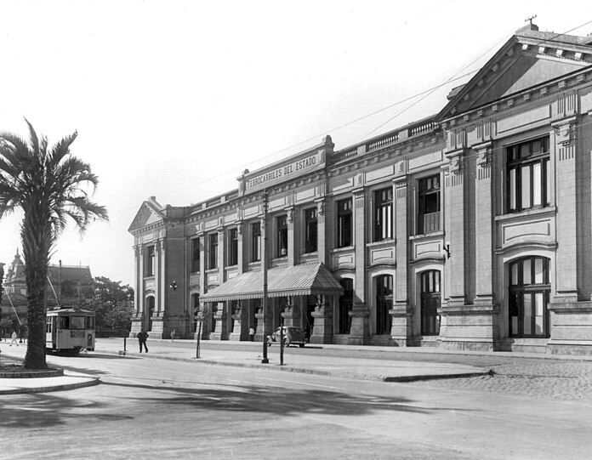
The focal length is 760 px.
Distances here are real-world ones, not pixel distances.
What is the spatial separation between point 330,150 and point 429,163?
32.3ft

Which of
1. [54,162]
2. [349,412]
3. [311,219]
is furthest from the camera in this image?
[311,219]

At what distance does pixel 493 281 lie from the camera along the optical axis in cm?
3344

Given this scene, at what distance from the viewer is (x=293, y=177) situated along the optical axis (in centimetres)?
5004

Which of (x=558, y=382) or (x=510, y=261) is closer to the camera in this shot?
(x=558, y=382)

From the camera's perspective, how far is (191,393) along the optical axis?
1699 centimetres

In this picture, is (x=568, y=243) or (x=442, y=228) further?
(x=442, y=228)

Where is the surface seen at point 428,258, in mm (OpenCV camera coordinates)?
(6597, 1442, 38056)

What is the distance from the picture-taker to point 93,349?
4176 cm

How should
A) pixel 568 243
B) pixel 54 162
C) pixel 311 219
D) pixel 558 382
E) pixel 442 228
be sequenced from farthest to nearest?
pixel 311 219 → pixel 442 228 → pixel 568 243 → pixel 54 162 → pixel 558 382

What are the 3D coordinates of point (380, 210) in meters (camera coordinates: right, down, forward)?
(4.73, -1.09, 42.69)

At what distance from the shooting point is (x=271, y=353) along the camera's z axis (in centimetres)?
3562

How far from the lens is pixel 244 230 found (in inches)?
2211

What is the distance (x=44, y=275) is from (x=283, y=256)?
94.2ft

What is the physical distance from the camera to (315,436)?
33.5ft

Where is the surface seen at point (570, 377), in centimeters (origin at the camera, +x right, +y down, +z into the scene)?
(738, 396, 2046)

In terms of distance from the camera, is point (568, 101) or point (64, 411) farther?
point (568, 101)

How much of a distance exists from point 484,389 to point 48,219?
1417 cm

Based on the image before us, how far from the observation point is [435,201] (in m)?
38.6

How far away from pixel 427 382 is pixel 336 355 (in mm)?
14239

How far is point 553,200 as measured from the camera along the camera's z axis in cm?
3080

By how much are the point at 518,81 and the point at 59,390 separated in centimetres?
2360

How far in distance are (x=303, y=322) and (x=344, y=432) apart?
1473 inches
